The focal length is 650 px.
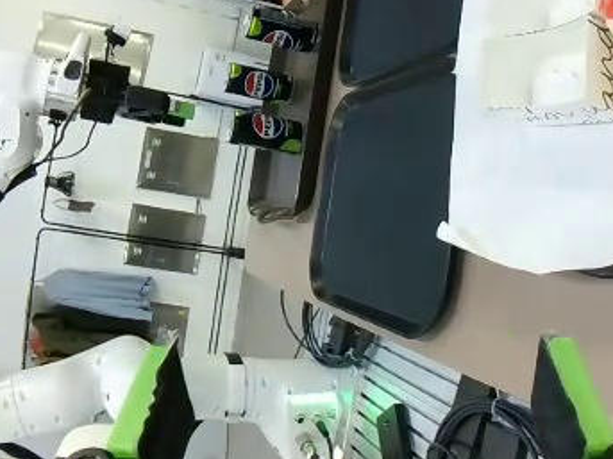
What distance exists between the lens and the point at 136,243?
13.963 feet

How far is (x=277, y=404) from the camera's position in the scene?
41.05 inches

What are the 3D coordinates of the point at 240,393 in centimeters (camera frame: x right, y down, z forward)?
(-10.9, 27.0, 103.7)

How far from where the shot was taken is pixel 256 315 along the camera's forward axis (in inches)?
156.81

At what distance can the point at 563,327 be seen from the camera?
1.337 ft

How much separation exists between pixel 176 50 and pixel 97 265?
1.593 meters

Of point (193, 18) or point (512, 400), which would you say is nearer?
point (512, 400)

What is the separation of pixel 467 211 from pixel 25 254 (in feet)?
13.443

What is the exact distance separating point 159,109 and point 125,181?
137.63 inches

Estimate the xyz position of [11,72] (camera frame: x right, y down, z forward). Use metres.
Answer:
(-0.426, -0.218, 0.844)

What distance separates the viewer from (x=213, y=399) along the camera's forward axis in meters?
1.023

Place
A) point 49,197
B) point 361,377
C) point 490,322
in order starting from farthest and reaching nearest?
1. point 49,197
2. point 361,377
3. point 490,322

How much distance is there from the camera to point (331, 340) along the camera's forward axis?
43.34 inches

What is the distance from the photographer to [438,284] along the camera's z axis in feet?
1.840

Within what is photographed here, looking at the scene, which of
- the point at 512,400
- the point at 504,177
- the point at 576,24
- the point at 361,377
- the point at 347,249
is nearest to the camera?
the point at 576,24

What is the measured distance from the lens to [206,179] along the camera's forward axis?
440.0 centimetres

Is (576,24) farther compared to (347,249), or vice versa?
(347,249)

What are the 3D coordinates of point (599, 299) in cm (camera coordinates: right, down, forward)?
(18.5, 4.7, 38.1)

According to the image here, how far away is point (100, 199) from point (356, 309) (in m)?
3.785

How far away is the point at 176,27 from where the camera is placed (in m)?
4.415

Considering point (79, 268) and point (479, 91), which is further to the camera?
point (79, 268)

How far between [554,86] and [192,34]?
172.45 inches

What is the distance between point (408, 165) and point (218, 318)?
3.892 m
